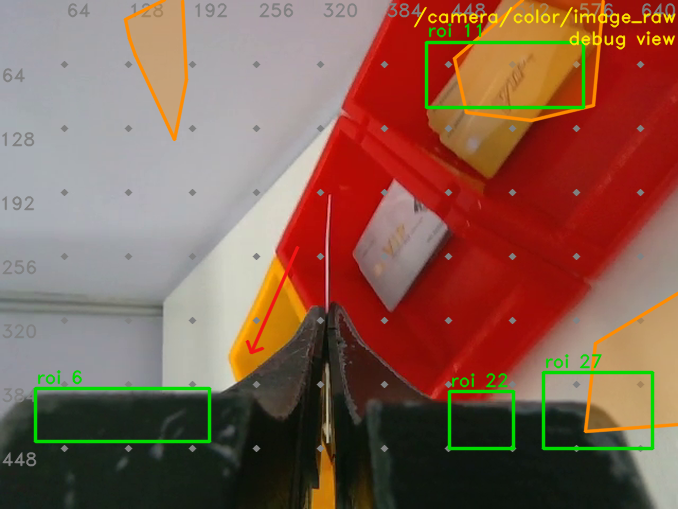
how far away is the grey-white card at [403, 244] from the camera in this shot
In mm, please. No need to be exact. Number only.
297
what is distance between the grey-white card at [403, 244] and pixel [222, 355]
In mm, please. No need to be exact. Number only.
389
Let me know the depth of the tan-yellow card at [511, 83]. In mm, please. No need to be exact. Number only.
237
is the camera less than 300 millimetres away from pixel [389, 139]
yes
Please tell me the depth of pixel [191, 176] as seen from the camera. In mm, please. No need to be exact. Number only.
508
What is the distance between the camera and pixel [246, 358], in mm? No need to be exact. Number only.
370
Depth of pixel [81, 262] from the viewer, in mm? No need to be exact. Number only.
686
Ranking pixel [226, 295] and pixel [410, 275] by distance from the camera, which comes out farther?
pixel [226, 295]
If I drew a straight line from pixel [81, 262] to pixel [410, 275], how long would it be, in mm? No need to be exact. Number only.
623
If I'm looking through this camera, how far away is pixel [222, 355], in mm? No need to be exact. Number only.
588
